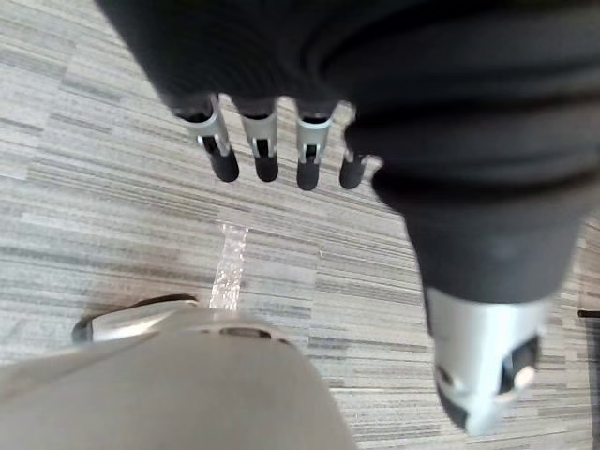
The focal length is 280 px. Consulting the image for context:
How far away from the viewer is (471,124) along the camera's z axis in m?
0.063

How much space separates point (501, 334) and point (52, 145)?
678mm

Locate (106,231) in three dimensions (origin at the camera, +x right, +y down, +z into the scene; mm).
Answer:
(-362, -4, 514)

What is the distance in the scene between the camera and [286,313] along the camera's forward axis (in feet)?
2.056

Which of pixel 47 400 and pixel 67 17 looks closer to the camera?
pixel 47 400

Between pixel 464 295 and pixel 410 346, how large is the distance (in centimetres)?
77.1

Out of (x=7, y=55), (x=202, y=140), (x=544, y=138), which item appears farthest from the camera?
(x=7, y=55)

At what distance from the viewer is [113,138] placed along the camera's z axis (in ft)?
1.753

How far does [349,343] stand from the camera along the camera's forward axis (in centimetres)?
67.8

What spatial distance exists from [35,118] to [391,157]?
2.214 ft

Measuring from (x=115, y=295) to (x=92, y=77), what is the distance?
0.408 metres

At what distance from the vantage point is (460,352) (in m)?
0.073

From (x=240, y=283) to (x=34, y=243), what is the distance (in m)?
0.349

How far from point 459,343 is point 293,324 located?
589 mm

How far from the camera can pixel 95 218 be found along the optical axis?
509mm

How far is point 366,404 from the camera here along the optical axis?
67.8 centimetres

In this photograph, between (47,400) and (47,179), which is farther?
(47,179)

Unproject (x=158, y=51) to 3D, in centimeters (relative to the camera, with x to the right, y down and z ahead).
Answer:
(-4.2, -5.1, 8.0)

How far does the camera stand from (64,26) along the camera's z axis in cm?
52.2

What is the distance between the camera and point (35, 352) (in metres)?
0.459

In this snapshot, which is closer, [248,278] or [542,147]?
[542,147]

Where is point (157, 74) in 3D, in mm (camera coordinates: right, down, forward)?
(-49, -52, 93)

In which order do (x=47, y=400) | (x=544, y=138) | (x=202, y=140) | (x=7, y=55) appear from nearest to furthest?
(x=544, y=138) → (x=202, y=140) → (x=47, y=400) → (x=7, y=55)
